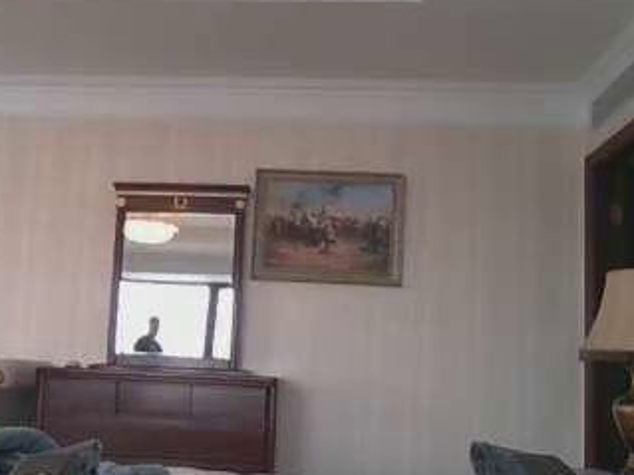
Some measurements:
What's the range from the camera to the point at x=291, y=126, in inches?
169.7 in
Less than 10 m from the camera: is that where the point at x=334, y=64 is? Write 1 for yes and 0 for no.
1
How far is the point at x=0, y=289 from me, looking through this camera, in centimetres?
412.8 cm
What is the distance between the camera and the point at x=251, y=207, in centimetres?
422.4 cm
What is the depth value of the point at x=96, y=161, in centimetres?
425.6 cm
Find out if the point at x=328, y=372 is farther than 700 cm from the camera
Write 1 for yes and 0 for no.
0
